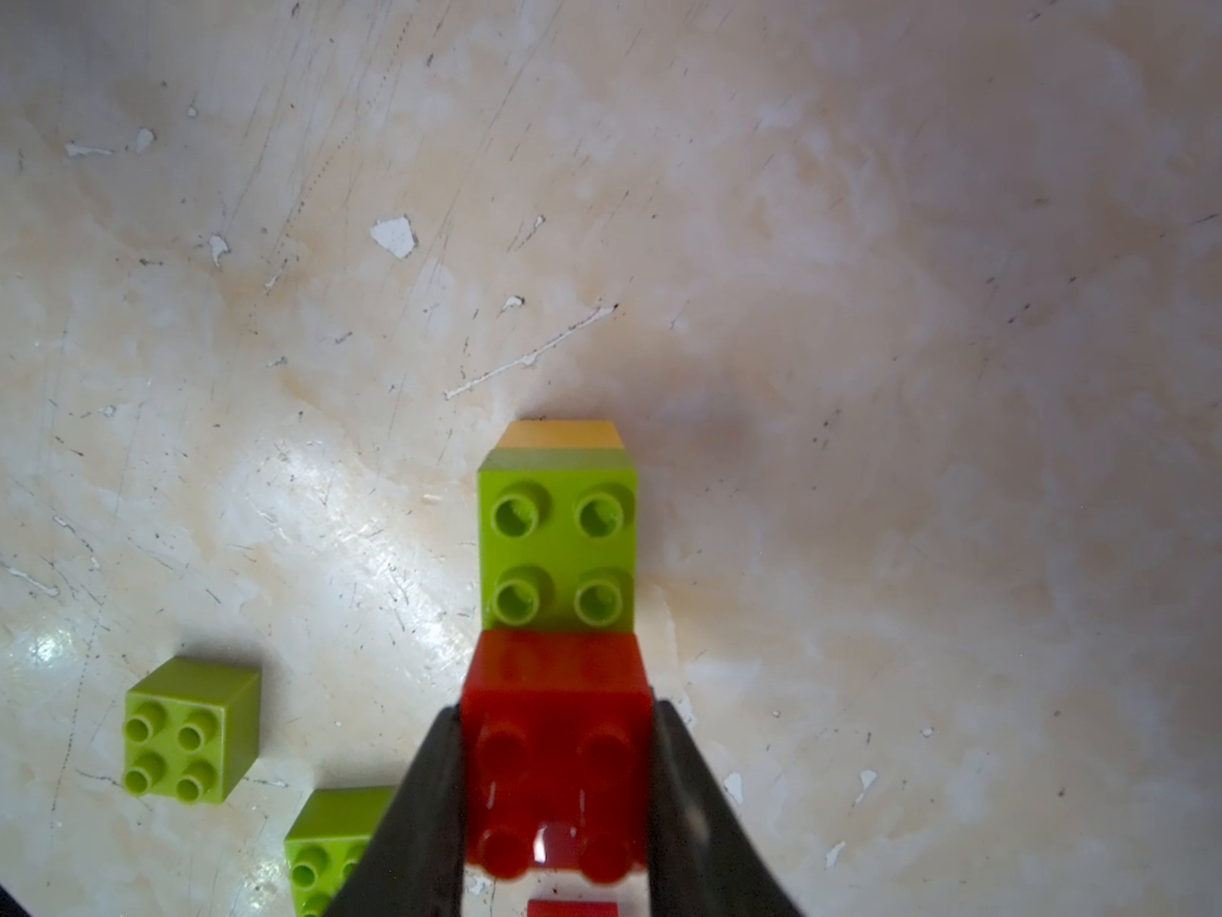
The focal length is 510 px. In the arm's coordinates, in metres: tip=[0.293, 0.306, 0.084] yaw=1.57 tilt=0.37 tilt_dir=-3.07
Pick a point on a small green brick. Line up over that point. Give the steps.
Small green brick: pixel (193, 708)
Going straight down, the gripper lands at: (553, 734)
Error right in the picture ≈ -0.111 m
Error up in the picture ≈ -0.032 m (measured in the arm's xy plane; from this camera angle, the point appears above the landing spot)
Picture right, in the arm's axes = (cos(yaw), sin(yaw)) = (cos(1.57), sin(1.57)) = (0.001, 1.000)
Picture up, in the arm's axes = (-sin(yaw), cos(yaw)) = (-1.000, 0.001)
Move = error right × picture right + error up × picture up = -0.111 × (0.001, 1.000) + (-0.032) × (-1.000, 0.001) = (0.032, -0.111) m
Target = tip + move = (0.293, 0.306) + (0.032, -0.111) = (0.325, 0.195) m
Length of the move = √(0.032² + (-0.111)²) = 0.116 m
Lined up already (within 0.02 m)? 0.116 ≥ 0.02, so no
